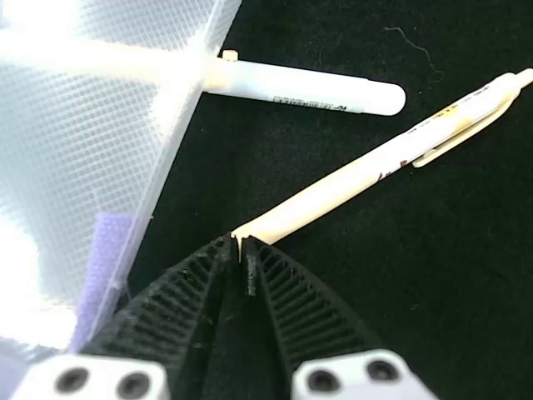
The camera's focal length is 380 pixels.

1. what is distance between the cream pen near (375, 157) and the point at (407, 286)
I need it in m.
My estimate is 0.055 m.
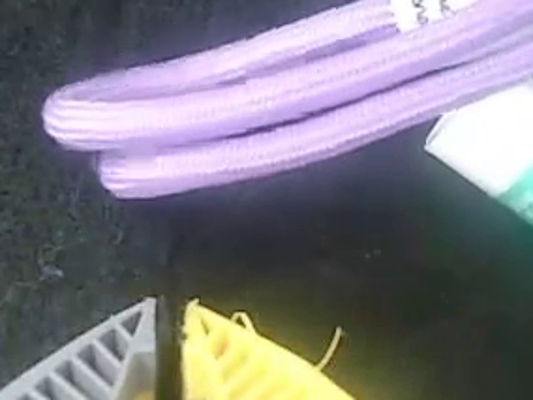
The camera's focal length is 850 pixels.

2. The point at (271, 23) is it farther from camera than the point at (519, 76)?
yep
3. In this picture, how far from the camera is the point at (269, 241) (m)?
About 0.145 m from the camera.
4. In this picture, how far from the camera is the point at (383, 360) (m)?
Around 0.144 m.
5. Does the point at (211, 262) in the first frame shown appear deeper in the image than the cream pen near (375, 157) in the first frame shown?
nope
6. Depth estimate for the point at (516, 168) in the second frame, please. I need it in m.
0.125 m from the camera.
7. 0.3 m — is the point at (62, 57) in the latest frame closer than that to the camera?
yep
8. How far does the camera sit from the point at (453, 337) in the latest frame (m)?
Around 0.144 m.
